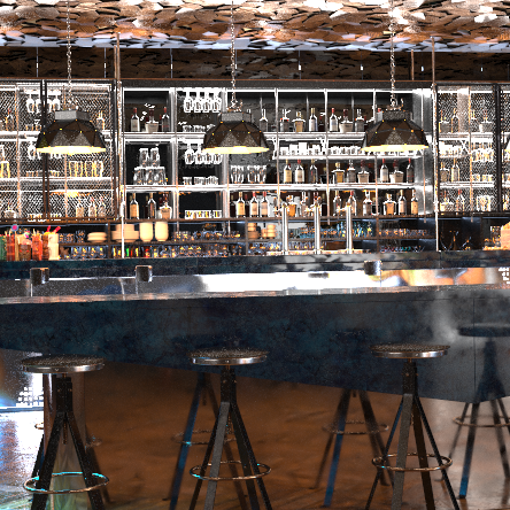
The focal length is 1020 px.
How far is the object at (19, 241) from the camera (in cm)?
825.4
